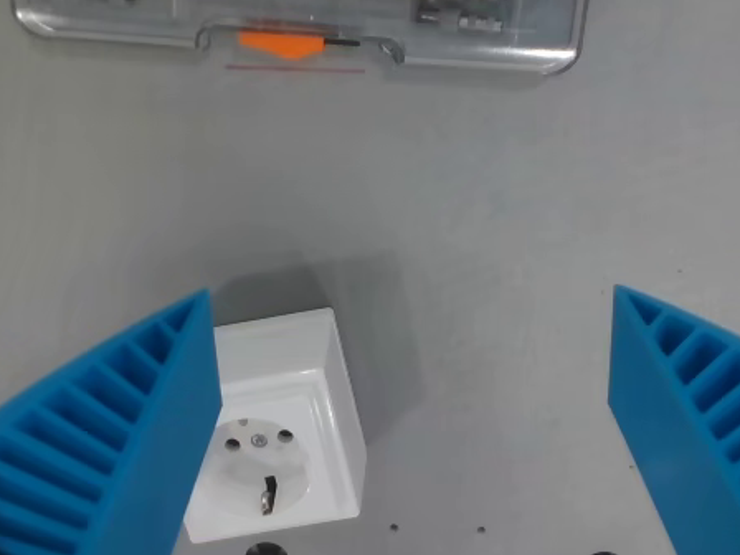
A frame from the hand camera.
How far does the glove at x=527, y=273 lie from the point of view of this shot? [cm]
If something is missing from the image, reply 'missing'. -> missing
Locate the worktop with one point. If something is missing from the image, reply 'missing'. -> x=669, y=184
